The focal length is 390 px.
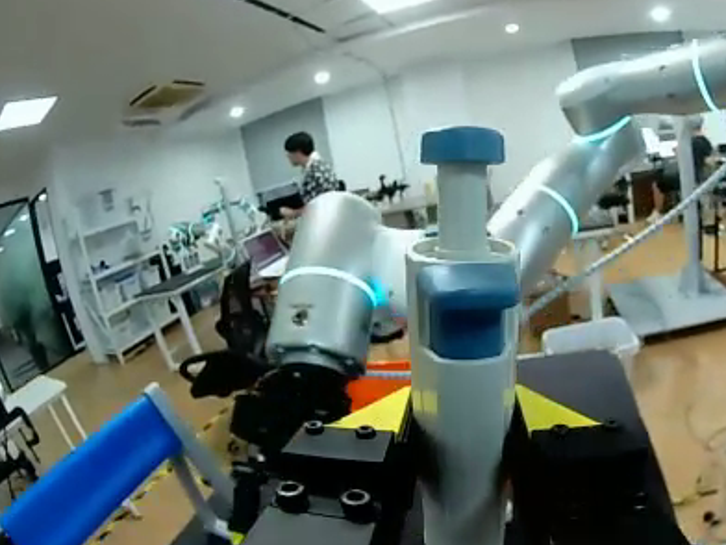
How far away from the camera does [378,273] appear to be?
37.9cm

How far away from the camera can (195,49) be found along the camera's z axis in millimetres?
2756

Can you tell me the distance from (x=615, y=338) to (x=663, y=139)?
4.074 meters

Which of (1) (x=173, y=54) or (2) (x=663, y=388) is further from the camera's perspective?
(1) (x=173, y=54)

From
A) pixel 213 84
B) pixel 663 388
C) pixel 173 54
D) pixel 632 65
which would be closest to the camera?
pixel 632 65

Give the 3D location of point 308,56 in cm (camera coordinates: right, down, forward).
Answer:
(-68.2, -220.8, 366.8)

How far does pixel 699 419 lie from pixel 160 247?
5.466 meters

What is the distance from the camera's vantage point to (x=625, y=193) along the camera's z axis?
3491 millimetres

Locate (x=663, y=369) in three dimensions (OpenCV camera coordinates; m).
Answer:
(1.439, 0.526, 1.481)

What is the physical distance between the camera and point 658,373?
148.0 cm

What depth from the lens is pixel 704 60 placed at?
0.272m

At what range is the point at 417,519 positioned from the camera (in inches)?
17.71

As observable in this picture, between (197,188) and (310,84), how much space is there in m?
2.299

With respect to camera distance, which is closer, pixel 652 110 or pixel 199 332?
pixel 652 110

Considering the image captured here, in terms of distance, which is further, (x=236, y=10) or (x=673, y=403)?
(x=236, y=10)

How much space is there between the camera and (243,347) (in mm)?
1732

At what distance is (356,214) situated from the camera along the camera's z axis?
418mm

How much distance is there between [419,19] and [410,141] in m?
2.039

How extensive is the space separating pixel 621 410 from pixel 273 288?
1.851m

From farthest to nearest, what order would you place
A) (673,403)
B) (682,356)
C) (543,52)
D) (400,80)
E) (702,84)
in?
(400,80)
(543,52)
(682,356)
(673,403)
(702,84)

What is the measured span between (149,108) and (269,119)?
2.487 m

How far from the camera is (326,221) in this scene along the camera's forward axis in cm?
40.9

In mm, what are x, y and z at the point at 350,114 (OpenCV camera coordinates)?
(-250, -2285, 5438)
